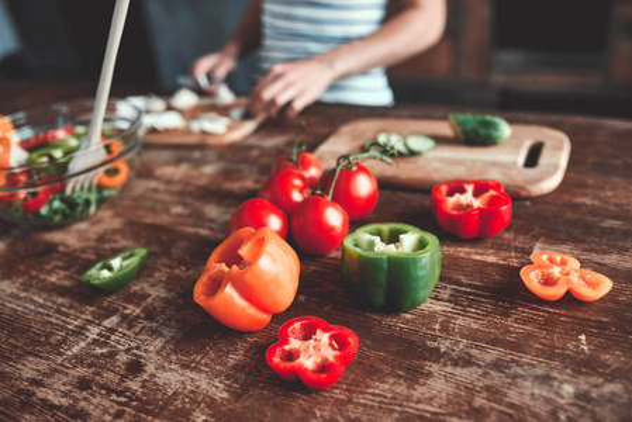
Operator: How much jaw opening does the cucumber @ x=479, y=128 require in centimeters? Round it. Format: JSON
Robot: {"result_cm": 4}
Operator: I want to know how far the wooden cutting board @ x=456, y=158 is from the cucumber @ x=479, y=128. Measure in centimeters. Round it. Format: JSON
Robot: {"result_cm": 5}
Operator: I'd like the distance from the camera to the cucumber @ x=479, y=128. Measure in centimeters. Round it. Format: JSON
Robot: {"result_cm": 86}
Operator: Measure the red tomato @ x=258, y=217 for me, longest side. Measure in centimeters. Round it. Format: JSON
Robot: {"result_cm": 5}
